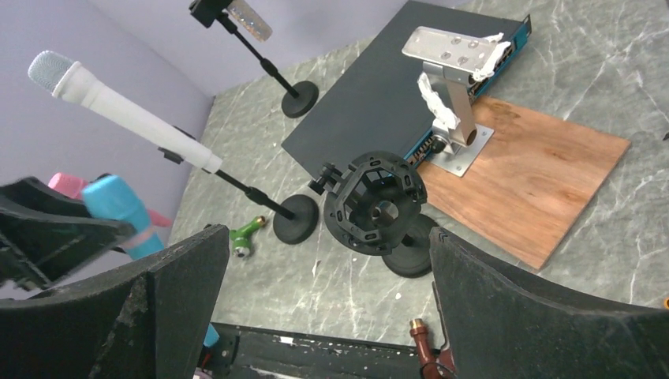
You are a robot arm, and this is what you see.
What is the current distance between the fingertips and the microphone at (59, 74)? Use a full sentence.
The distance separating the microphone at (59, 74) from the fingertips is 0.410 metres.

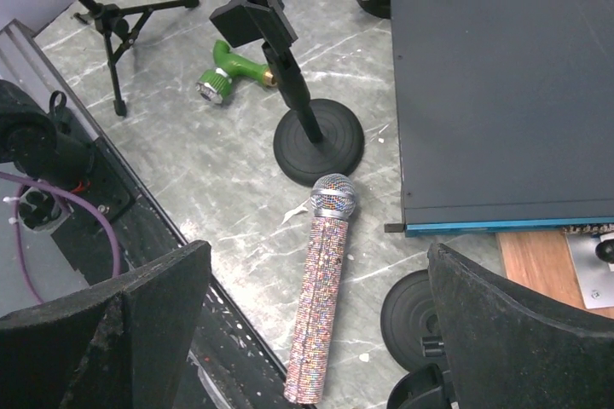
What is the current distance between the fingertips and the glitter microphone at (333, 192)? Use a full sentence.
The distance separating the glitter microphone at (333, 192) from the fingertips is 0.239 metres.

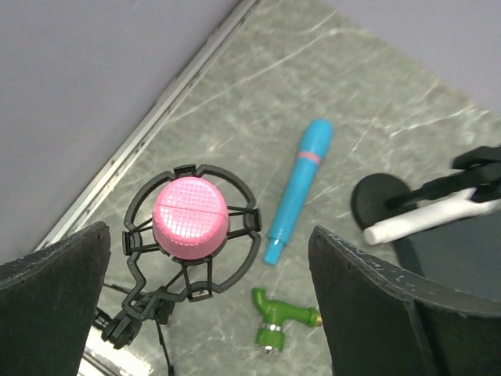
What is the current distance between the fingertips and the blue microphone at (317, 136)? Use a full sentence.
The distance separating the blue microphone at (317, 136) from the fingertips is 0.414 metres.

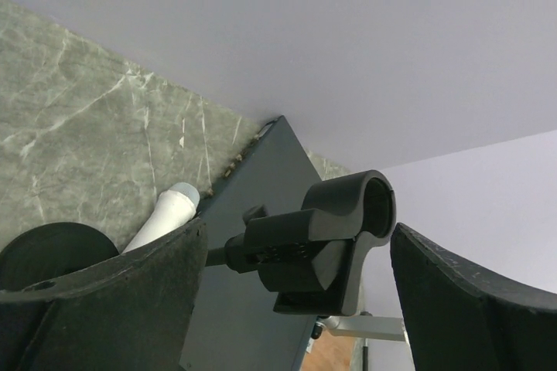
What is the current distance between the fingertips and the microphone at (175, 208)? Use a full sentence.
The distance separating the microphone at (175, 208) from the fingertips is 0.306 metres.

